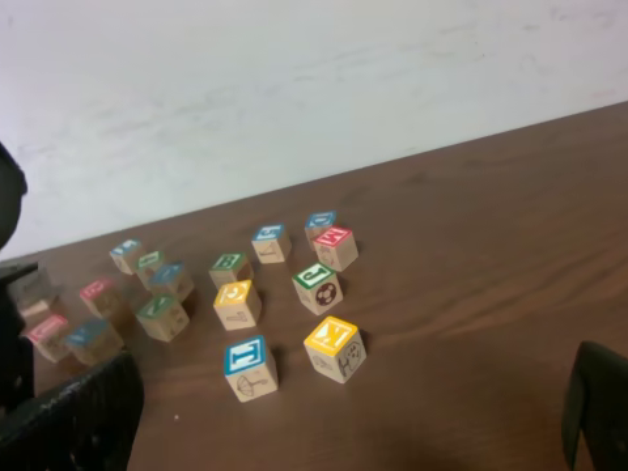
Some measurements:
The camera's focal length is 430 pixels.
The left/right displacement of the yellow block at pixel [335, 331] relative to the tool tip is ten millimetres to the left.
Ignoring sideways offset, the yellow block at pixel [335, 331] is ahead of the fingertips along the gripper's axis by one hundred seventy-five millimetres.
